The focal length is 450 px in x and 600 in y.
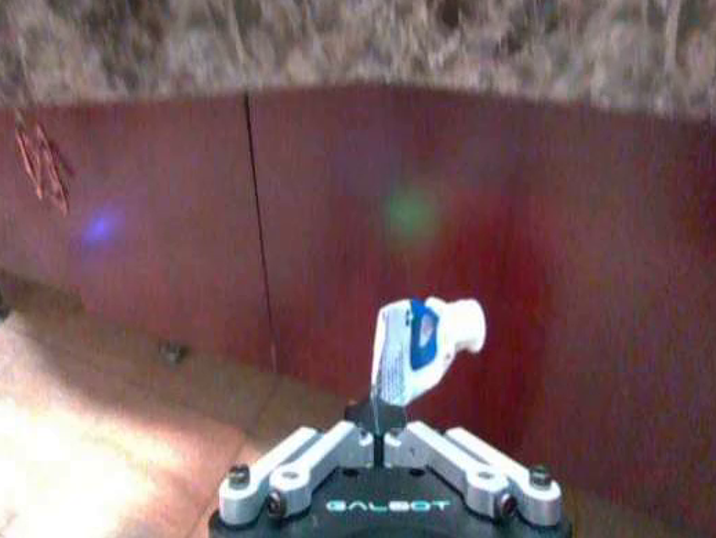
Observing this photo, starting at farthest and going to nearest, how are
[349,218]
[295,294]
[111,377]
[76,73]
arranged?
[111,377] → [295,294] → [349,218] → [76,73]

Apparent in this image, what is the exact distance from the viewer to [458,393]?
1.908 ft

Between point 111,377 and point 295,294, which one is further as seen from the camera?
point 111,377

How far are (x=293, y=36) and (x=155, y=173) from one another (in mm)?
349

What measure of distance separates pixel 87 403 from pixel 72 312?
0.282 metres

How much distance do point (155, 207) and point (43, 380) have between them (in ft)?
1.883

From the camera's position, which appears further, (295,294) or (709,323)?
(295,294)

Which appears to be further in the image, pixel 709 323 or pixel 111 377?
pixel 111 377

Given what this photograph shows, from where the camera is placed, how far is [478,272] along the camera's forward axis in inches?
19.95

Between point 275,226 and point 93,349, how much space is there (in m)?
0.715

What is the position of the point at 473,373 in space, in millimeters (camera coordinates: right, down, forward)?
(144, 97, 562)

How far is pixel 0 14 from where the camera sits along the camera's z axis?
367mm

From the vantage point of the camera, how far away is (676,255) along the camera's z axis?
421 mm

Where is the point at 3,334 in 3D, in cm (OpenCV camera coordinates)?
(-87.6, 12.1, 108.5)

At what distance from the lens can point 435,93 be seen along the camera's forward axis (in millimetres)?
454

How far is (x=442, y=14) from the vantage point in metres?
0.384

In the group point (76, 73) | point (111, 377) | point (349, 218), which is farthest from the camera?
point (111, 377)

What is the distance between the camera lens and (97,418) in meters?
0.923

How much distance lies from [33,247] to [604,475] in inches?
39.02

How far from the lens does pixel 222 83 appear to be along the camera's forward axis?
0.411 meters

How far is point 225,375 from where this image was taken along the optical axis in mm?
991

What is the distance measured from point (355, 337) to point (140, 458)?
529 millimetres

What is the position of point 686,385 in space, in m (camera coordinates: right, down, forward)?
(0.337, 0.090, 0.463)
